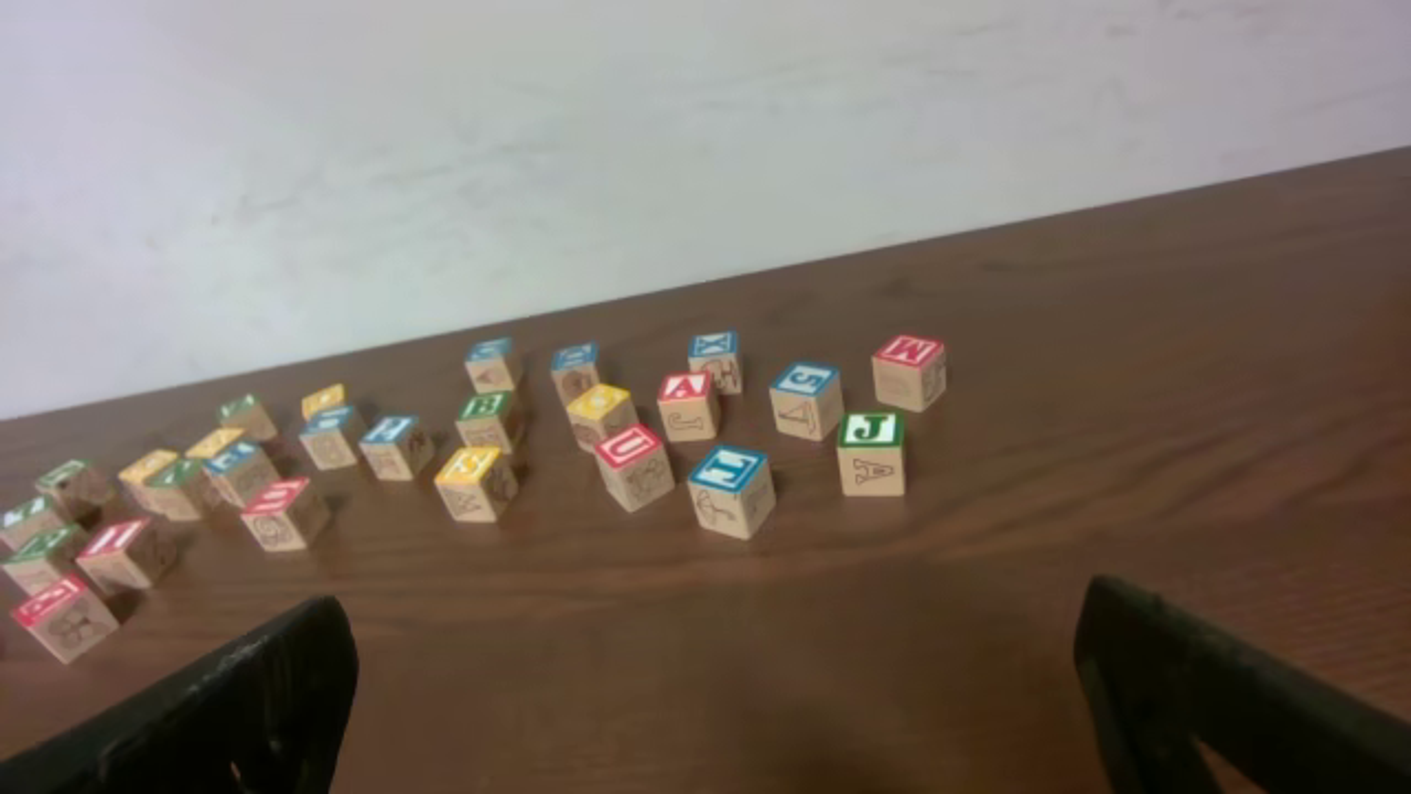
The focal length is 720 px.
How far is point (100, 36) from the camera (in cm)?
53.2
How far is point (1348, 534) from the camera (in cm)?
27.6
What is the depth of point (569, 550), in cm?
36.9
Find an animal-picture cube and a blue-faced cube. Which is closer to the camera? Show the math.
Animal-picture cube: at (805, 393), depth ≈ 38.9 cm
Blue-faced cube: at (393, 444), depth ≈ 44.2 cm
Comparison: 38.9 < 44.2
Closer to the camera: animal-picture cube
